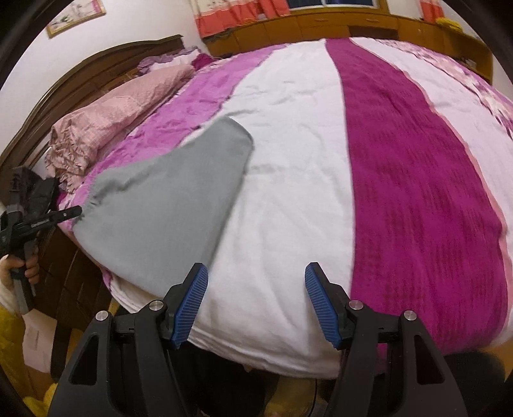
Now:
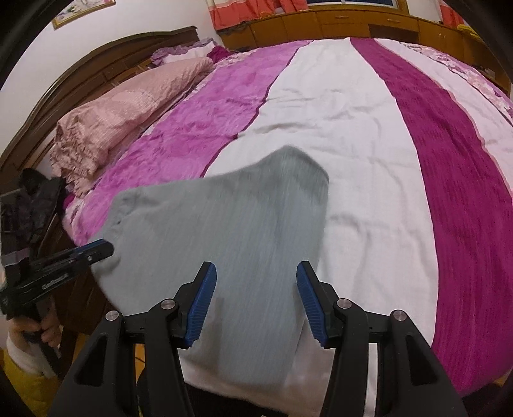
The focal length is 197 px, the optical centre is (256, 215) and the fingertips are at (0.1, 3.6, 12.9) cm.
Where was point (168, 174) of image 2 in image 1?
[142, 158]
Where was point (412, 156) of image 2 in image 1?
[339, 117]
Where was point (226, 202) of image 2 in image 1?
[176, 167]
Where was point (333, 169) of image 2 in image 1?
[263, 136]
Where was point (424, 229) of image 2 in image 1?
[340, 166]
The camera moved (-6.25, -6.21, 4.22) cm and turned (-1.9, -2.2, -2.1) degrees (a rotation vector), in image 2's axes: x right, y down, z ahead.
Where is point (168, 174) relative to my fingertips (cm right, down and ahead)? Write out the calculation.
Same point in image 1: (142, 158)
Lens distortion: too large to triangulate
Estimated depth ~ 29.5 cm
Right of the camera ~ -14.3 cm
Down from the camera ~ -6.7 cm
Offset = (right, down, depth) - fingertips = (-14.3, -6.7, 29.5) - (0.1, 3.6, 12.9) = (-14.4, -10.3, 16.6) cm
Is that point where the fingertips would close? no
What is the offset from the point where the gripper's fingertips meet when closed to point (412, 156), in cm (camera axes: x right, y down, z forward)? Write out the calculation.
Same point in image 1: (339, 117)
Lens distortion: too large to triangulate
Estimated depth ~ 17.3 cm
Right of the camera ~ 18.8 cm
Down from the camera ~ -7.0 cm
Offset = (right, down, depth) - fingertips = (18.8, -7.0, 17.3) - (0.1, 3.6, 12.9) = (18.7, -10.6, 4.4) cm
Is that point where the fingertips would close? no
